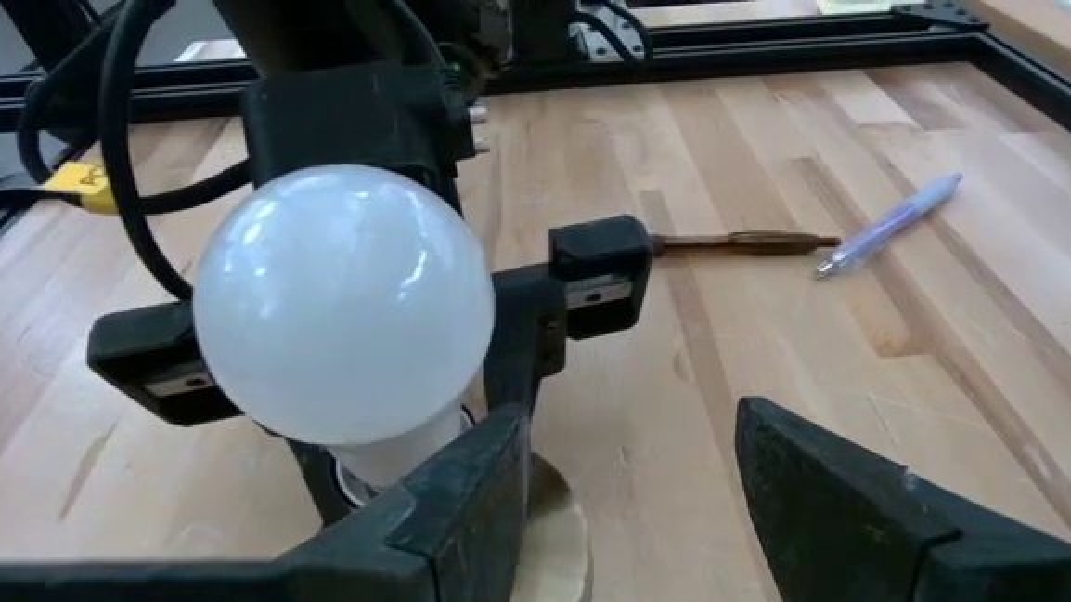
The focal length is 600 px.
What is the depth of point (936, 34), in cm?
50.5
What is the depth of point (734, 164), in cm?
40.4
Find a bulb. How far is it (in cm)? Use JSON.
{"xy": [344, 305], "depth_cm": 11.0}
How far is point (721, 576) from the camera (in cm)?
21.3
